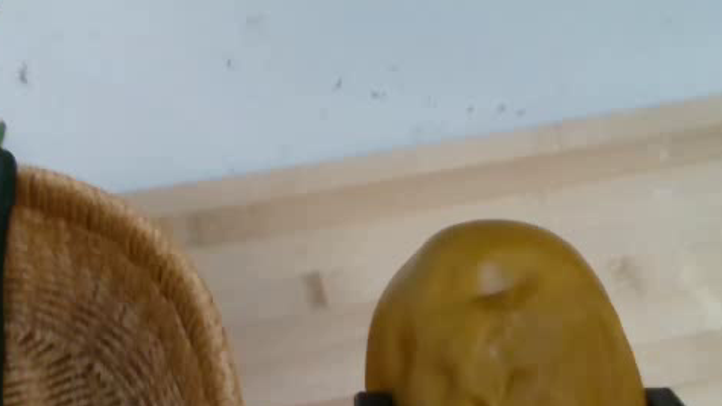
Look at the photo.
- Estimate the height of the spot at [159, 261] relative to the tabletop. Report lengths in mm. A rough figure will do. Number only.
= 78
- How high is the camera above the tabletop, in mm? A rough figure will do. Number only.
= 391
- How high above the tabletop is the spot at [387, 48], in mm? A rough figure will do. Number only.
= 0
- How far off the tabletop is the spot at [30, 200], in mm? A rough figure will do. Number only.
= 70
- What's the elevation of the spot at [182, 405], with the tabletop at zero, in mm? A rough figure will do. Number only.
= 26
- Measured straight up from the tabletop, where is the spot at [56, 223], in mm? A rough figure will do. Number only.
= 58
